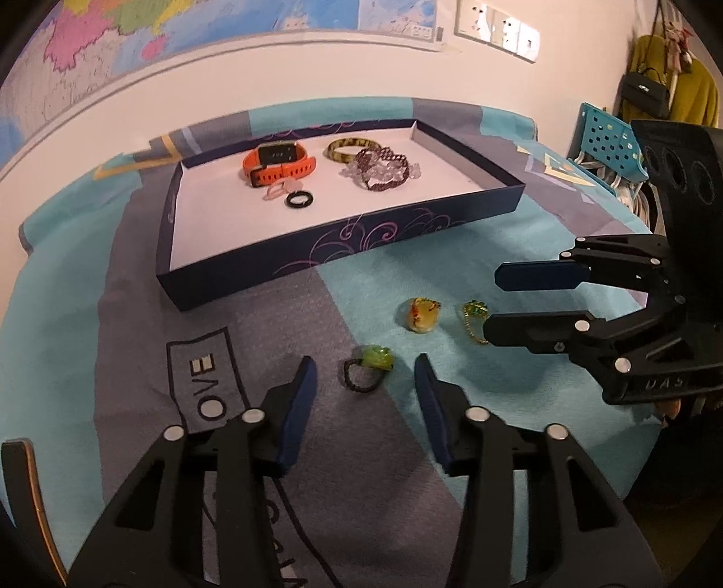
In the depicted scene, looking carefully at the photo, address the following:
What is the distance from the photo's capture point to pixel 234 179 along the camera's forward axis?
241 mm

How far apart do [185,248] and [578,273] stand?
264mm

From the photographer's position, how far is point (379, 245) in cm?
18.6

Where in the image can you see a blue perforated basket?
(605, 140)

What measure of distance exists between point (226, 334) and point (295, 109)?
323 millimetres

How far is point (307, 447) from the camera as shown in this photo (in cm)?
10.5

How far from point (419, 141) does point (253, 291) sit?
0.291 meters

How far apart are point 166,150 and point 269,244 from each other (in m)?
0.284

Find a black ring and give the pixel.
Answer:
(298, 199)

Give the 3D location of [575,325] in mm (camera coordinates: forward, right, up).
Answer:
(91, 89, -14)

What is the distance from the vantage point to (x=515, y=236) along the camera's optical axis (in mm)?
210

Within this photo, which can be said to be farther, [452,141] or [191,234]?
[452,141]

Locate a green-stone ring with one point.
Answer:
(377, 358)

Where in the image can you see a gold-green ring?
[474,311]

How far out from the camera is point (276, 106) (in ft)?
0.993

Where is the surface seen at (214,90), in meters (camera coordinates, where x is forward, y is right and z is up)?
(0.250, -0.194, 0.261)

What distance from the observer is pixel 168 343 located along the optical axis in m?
0.128

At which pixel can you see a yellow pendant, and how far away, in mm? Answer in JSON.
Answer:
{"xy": [422, 314], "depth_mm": 144}

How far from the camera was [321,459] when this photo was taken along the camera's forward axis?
4.03 inches

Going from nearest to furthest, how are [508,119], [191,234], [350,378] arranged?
1. [350,378]
2. [191,234]
3. [508,119]

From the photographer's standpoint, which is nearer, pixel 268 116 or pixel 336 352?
pixel 336 352

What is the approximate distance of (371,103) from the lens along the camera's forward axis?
0.348 metres

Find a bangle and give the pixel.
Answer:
(350, 147)
